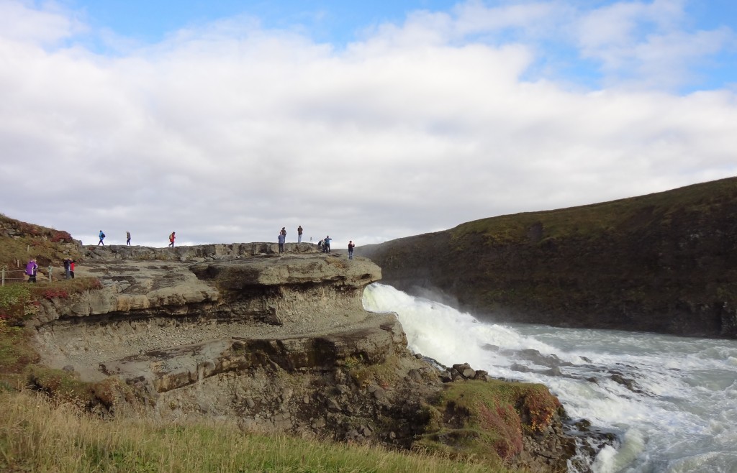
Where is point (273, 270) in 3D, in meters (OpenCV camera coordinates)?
(-4.38, 1.57, 21.12)

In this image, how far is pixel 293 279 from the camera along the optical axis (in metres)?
21.7

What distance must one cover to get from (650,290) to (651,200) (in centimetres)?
1775

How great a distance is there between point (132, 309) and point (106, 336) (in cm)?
130

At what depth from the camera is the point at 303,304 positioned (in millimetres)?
22500

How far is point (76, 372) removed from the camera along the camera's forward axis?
1503 cm

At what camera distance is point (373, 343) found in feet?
65.3

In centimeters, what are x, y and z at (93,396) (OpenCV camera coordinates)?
(-824, 479, 1377)

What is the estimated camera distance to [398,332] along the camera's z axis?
73.2ft

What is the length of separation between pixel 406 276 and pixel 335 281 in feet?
184

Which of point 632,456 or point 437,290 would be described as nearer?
point 632,456

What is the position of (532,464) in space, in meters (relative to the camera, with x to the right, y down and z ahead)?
(5.42, 7.54, 15.23)

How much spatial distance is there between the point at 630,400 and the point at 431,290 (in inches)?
1978

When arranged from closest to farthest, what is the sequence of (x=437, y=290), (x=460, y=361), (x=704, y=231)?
(x=460, y=361) → (x=704, y=231) → (x=437, y=290)

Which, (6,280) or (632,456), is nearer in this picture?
(632,456)

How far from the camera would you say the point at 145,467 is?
6.34m

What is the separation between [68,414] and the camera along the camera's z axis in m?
9.57

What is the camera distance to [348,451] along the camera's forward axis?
8.69 m

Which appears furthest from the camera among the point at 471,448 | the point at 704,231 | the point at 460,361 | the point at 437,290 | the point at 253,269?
the point at 437,290

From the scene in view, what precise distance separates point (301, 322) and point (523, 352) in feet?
50.4

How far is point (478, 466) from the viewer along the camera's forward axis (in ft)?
32.1

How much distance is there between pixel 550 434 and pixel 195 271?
1641cm

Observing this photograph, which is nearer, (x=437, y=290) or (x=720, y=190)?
(x=720, y=190)
